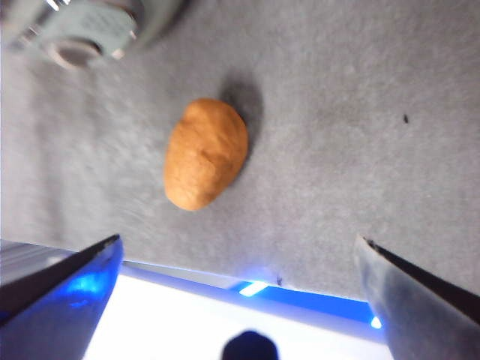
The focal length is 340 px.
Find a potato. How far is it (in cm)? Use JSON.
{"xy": [207, 149], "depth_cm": 25.2}
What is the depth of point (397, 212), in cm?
22.8
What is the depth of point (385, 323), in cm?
11.2
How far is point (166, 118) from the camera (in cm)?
34.1
